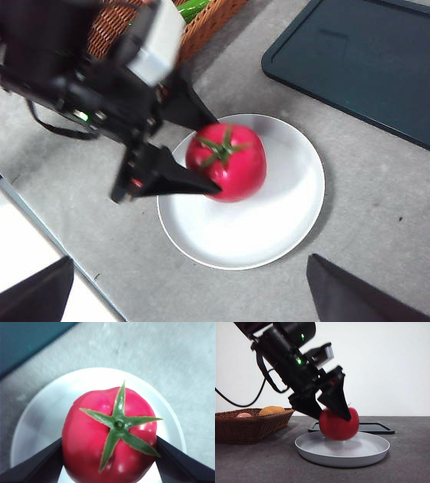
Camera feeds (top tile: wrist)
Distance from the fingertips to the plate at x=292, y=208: 26.3 cm.
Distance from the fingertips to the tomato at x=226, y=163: 18.8 cm.
